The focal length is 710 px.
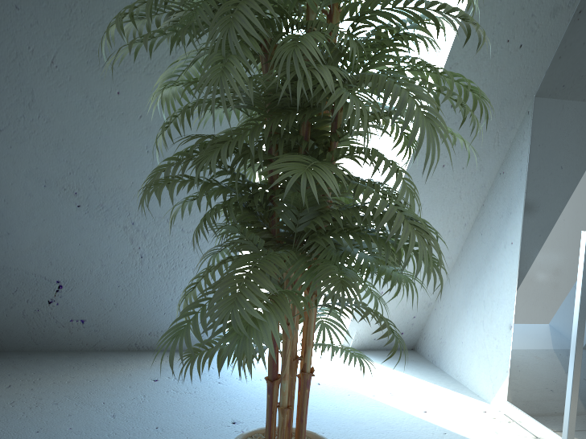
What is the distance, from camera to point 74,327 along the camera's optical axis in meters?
3.51

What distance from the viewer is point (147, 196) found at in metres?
1.79

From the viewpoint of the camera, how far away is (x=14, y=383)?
3.10 metres

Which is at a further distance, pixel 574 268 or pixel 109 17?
pixel 574 268

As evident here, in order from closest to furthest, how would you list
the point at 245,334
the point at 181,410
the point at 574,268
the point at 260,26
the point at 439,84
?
the point at 245,334 → the point at 260,26 → the point at 439,84 → the point at 574,268 → the point at 181,410

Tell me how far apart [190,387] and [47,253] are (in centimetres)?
86

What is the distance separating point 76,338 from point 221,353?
1935 mm

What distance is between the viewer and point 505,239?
312cm

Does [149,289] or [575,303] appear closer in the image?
[575,303]

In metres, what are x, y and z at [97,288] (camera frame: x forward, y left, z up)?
(3.35, 0.91, -0.32)

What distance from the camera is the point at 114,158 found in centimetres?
287

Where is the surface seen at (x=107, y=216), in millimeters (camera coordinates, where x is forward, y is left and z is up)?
(3068, 791, 12)

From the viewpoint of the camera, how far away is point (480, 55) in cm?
278

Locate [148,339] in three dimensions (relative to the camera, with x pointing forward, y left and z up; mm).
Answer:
(3656, 734, -612)

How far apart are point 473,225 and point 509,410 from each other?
34.6 inches

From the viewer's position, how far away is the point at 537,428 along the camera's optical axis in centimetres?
282

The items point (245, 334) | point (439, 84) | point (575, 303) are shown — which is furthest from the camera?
point (575, 303)

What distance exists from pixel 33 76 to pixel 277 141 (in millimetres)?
1179

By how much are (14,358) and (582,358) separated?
2536mm

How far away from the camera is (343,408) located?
302 centimetres

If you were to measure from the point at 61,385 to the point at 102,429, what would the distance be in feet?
1.79

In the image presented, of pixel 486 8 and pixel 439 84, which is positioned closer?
pixel 439 84

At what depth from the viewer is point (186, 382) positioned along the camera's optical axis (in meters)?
3.25
